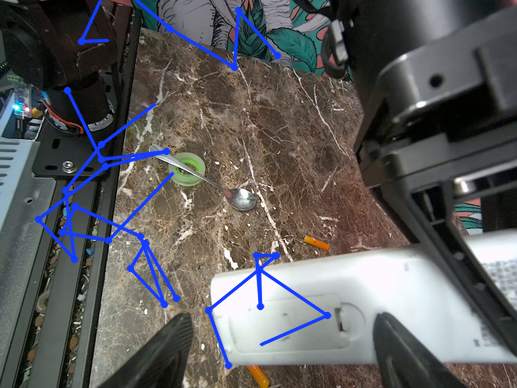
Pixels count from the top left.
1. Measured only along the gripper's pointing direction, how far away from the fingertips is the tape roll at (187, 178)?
I'd say 238 millimetres.
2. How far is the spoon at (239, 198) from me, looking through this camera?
It's about 327 millimetres away.
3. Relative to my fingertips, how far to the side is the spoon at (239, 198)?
It comes to 59 millimetres left.
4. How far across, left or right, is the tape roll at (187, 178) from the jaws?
Looks like 134 millimetres left.
